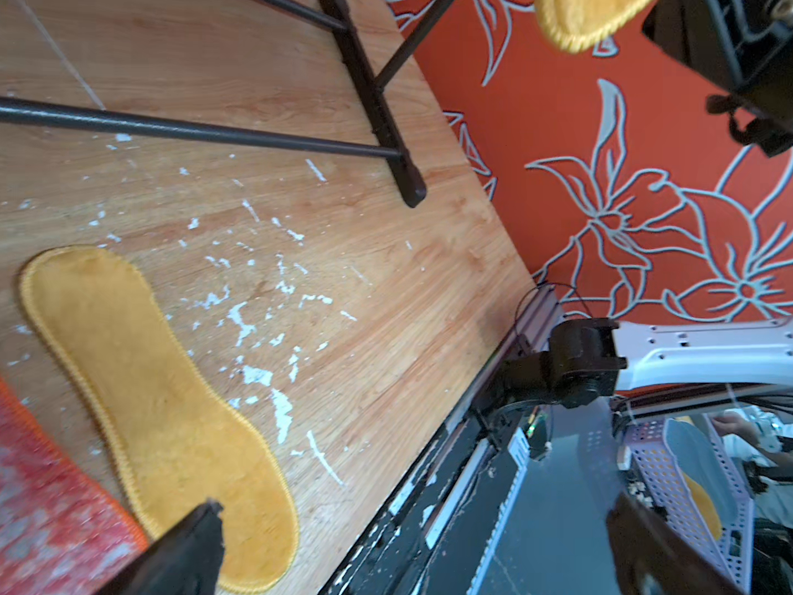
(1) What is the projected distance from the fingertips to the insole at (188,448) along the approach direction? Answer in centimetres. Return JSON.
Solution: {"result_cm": 11.2}
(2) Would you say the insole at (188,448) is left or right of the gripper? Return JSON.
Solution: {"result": "left"}
